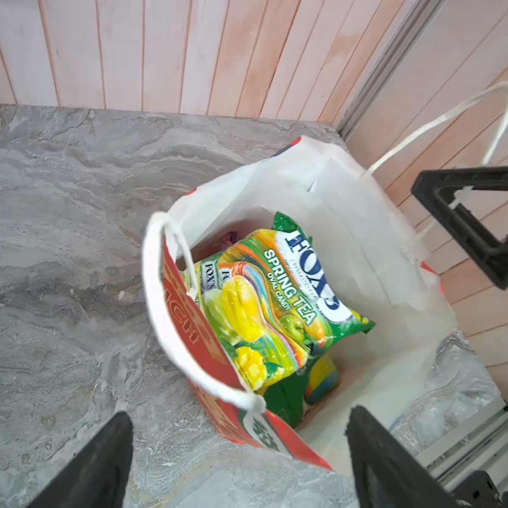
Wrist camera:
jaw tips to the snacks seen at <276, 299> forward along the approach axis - 14.0 centimeters
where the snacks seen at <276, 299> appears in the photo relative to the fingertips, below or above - above
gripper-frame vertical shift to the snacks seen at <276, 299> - down: 4.6 centimeters
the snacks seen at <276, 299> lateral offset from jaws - right: 3.4 centimeters
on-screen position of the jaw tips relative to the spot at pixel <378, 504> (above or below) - above
